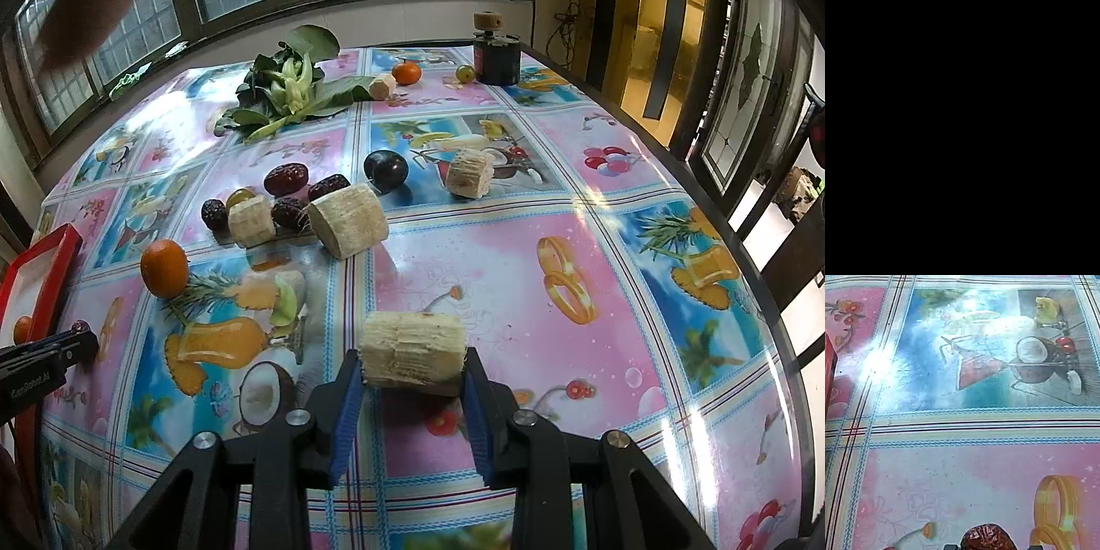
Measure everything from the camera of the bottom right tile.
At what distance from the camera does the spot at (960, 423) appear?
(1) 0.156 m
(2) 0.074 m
1
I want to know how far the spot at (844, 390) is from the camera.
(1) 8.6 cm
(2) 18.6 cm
2
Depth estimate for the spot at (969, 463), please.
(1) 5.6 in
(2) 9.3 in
1
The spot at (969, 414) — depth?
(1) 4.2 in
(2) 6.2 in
2
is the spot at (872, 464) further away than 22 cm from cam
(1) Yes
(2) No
2
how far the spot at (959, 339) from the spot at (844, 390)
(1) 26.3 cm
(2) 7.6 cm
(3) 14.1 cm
2
